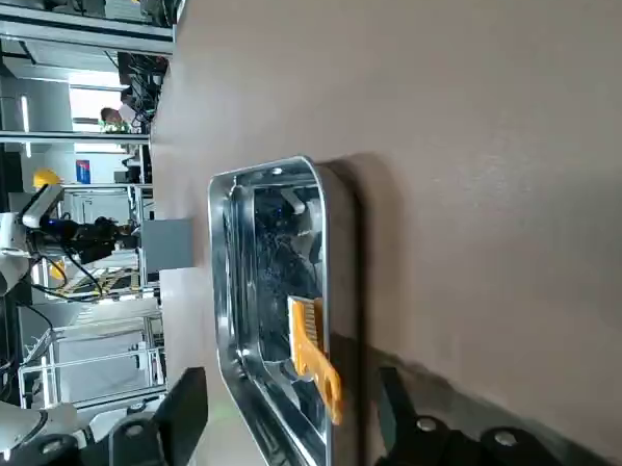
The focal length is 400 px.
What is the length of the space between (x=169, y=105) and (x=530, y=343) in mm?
1037

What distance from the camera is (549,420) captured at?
0.339 feet

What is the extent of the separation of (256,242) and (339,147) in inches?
6.48

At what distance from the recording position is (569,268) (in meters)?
0.096

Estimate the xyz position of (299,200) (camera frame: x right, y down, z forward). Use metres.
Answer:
(-0.007, -0.020, 0.250)

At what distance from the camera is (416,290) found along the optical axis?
15.1 centimetres

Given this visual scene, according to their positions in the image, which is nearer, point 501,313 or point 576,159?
point 576,159

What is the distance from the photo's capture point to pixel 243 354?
0.409 meters

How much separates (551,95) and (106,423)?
4.603 ft

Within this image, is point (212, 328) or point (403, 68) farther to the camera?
point (212, 328)

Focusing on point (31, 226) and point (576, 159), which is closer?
point (576, 159)

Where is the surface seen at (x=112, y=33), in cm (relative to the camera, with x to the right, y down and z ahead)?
(-34.1, -34.4, 69.4)

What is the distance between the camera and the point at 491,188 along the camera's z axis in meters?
0.117

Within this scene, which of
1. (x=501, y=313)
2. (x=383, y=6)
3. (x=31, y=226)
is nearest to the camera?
(x=501, y=313)

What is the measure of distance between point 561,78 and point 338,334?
12.8cm

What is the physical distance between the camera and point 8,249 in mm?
691

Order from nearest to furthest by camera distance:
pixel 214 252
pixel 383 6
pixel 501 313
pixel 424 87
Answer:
pixel 501 313 → pixel 424 87 → pixel 383 6 → pixel 214 252

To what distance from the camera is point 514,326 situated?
0.112m

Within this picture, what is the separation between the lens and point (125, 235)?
2.570ft

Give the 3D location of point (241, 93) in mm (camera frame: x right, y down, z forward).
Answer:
(-63, -127, 366)

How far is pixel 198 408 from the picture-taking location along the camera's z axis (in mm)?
134

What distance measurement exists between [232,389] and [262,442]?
0.293 ft

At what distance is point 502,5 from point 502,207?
0.055 metres
